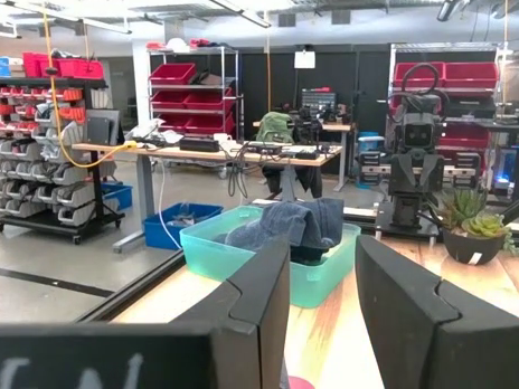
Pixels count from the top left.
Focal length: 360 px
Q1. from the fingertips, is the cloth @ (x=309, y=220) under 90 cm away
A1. Yes

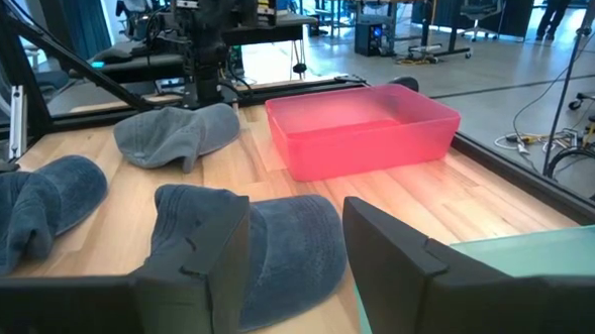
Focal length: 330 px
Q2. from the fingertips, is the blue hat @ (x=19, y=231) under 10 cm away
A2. No

